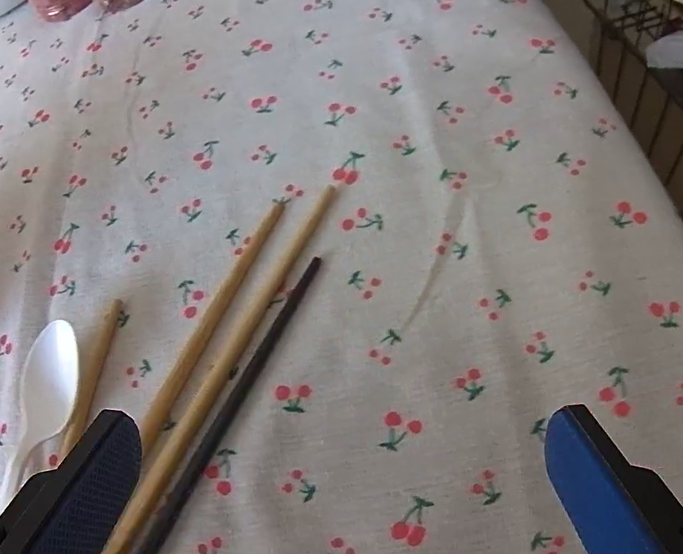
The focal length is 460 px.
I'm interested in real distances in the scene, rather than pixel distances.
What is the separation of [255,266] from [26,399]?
130 millimetres

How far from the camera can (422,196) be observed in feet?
0.78

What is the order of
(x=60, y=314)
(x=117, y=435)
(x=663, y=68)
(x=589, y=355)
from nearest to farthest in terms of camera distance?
1. (x=117, y=435)
2. (x=589, y=355)
3. (x=60, y=314)
4. (x=663, y=68)

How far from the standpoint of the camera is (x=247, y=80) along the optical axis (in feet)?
0.94

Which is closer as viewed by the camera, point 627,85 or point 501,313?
point 501,313

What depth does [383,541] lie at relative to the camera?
179 mm

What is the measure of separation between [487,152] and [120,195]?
18.6 centimetres

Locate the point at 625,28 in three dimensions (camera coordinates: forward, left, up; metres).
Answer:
(0.378, -0.236, 0.204)

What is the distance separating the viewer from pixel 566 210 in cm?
21.9

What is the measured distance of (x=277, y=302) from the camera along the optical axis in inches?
9.03

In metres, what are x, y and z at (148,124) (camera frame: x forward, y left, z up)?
(0.288, 0.109, 0.085)

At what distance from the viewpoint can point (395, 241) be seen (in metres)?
0.23

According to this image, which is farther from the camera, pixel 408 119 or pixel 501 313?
pixel 408 119

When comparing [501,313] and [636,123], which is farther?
[636,123]

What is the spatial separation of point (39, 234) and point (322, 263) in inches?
6.48

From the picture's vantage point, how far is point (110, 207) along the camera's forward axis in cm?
26.8

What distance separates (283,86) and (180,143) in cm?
6.3

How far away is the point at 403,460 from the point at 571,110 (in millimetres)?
178

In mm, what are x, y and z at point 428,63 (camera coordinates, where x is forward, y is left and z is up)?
(270, -45, 111)

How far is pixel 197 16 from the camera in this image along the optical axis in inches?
12.62

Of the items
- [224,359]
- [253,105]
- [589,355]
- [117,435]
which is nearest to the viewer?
[117,435]

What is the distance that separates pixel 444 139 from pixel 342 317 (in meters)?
0.10

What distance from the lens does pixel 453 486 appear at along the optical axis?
0.18 m
